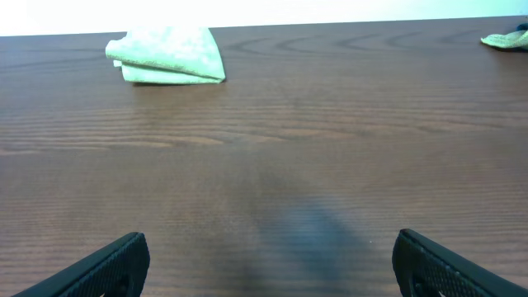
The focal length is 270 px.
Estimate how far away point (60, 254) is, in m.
0.230
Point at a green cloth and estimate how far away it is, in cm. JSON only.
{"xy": [169, 54], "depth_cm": 37.9}
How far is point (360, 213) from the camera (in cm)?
25.2
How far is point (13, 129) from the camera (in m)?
0.347
